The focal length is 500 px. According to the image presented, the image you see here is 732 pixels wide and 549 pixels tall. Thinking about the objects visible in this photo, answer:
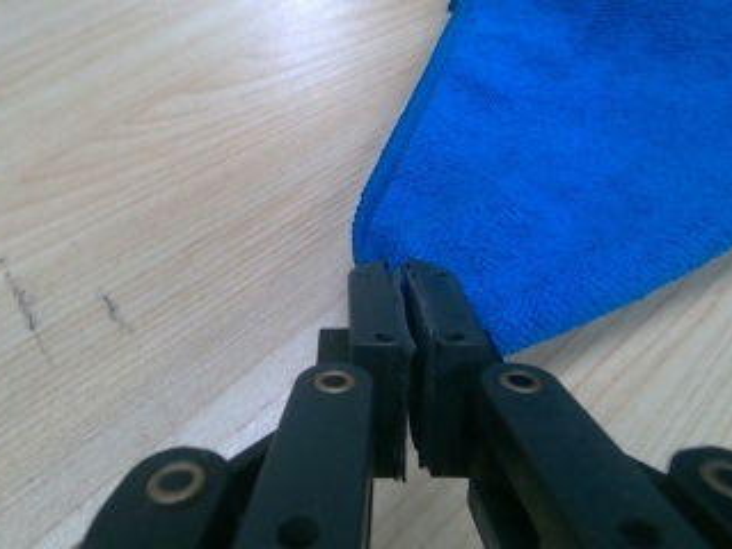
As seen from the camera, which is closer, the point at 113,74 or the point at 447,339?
the point at 447,339

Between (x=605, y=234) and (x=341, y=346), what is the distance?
98 millimetres

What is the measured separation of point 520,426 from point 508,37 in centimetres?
16.9

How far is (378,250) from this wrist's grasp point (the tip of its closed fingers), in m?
0.03

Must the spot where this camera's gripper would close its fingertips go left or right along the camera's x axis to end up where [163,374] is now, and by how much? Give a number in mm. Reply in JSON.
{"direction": "left", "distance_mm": 61}

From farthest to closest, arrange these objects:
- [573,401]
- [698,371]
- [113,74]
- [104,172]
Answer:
[113,74] > [104,172] > [698,371] > [573,401]

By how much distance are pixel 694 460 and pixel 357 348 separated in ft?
0.15

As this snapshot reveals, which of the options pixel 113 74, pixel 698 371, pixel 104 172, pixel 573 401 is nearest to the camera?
pixel 573 401

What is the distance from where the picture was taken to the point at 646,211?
15.4 cm

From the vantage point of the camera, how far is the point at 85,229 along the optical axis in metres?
0.16

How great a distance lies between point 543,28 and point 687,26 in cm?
5.1

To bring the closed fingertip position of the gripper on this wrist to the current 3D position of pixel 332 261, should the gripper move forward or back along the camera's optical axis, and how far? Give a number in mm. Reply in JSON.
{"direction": "forward", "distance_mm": 40}

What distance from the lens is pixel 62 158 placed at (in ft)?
0.55

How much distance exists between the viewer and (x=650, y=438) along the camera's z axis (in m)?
0.13

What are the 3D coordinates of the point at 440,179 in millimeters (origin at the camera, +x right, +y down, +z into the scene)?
(24, -30, 161)

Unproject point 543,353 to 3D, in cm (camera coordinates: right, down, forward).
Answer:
(4.6, 2.1, 13.1)

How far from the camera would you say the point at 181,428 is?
129 mm

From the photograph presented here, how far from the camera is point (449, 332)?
0.08 meters

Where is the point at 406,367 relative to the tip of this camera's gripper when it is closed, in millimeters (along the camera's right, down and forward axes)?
(2, 8, -32)

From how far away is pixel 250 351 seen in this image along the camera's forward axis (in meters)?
0.14

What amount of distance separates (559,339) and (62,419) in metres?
0.14

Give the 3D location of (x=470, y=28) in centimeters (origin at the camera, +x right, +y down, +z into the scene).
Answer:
(4.0, -9.4, 19.0)

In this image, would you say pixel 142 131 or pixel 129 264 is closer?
pixel 129 264

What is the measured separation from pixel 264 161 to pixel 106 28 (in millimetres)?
99

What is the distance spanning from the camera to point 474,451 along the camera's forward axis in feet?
0.26

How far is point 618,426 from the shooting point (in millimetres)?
134

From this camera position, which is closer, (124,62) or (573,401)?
(573,401)
